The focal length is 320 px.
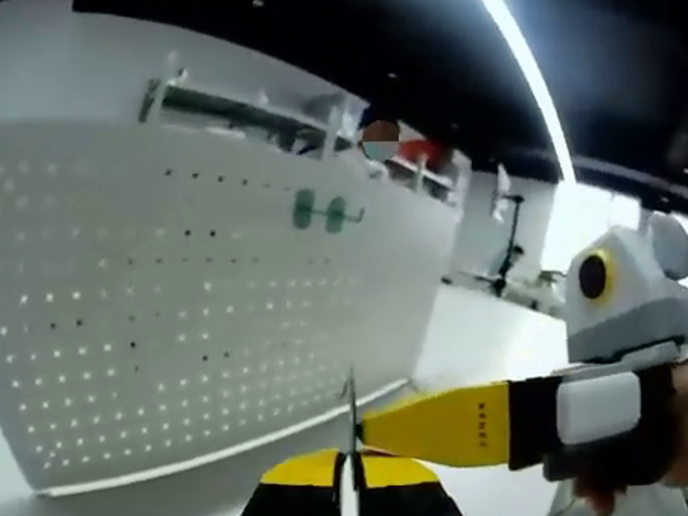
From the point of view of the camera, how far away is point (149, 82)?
2023 mm

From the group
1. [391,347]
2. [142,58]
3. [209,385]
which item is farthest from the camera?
[142,58]

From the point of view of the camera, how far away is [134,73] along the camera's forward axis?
74.86 inches

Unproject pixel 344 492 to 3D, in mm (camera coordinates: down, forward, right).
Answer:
(284, 320, 1)

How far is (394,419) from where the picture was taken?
9.1 cm

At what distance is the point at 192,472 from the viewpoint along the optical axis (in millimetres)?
297

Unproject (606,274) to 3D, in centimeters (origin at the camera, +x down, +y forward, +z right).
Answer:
(0.3, 11.9, 12.7)

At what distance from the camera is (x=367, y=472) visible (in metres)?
0.08

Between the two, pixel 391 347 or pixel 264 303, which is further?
pixel 391 347

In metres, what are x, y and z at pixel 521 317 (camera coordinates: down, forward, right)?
(0.289, 1.509, 0.939)

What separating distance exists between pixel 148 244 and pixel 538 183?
5964mm

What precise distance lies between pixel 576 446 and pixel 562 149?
4598 mm

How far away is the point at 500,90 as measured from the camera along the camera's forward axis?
9.863ft

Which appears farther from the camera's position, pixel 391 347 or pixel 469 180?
pixel 469 180

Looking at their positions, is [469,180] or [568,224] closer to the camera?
[568,224]

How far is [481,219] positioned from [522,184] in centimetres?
106.8

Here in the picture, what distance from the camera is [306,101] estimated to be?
10.473 feet

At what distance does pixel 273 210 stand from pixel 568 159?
4.79 metres

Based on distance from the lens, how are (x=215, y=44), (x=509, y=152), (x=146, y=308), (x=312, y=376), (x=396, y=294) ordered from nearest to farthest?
(x=146, y=308) < (x=312, y=376) < (x=396, y=294) < (x=215, y=44) < (x=509, y=152)

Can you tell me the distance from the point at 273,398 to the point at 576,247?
17.996 feet

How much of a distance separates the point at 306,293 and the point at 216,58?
9.667 ft

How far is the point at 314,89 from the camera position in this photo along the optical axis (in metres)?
3.22

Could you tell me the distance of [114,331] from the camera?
0.23 meters
